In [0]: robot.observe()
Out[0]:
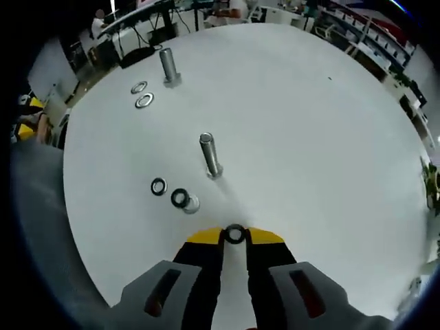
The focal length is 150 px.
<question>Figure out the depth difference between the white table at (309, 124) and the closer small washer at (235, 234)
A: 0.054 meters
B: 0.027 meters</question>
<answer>A</answer>
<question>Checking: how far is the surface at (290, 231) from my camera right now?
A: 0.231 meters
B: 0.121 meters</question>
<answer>B</answer>
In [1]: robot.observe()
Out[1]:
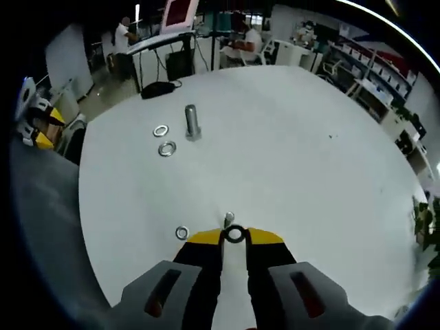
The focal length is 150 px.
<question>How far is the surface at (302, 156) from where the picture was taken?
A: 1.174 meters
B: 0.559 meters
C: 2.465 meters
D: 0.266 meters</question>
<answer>D</answer>
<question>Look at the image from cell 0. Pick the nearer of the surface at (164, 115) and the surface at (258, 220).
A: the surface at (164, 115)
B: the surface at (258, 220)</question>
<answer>B</answer>
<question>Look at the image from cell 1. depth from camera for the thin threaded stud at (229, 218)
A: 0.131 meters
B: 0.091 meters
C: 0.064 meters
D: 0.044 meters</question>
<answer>A</answer>
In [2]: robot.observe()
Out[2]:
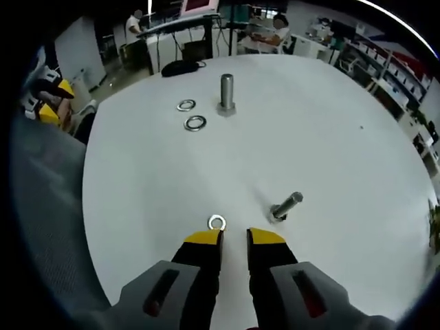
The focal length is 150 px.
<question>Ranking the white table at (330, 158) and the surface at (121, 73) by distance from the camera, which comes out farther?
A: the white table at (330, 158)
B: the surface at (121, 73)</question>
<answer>B</answer>
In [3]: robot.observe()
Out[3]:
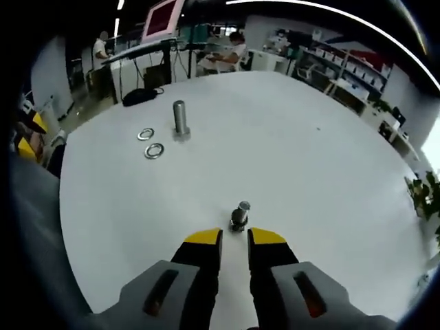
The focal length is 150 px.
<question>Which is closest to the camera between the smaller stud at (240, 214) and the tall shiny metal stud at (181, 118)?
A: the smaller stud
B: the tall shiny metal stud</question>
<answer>A</answer>
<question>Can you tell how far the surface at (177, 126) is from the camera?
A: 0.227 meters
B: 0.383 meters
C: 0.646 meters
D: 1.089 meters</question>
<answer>A</answer>
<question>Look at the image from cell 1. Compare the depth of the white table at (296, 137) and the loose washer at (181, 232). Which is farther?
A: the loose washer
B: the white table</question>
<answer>B</answer>
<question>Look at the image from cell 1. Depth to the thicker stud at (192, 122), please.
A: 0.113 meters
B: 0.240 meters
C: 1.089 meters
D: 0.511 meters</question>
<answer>B</answer>
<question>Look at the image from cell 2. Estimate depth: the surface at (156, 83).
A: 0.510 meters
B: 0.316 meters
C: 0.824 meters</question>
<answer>B</answer>
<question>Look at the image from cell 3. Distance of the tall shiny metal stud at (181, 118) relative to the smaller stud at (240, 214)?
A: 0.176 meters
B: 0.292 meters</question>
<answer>A</answer>
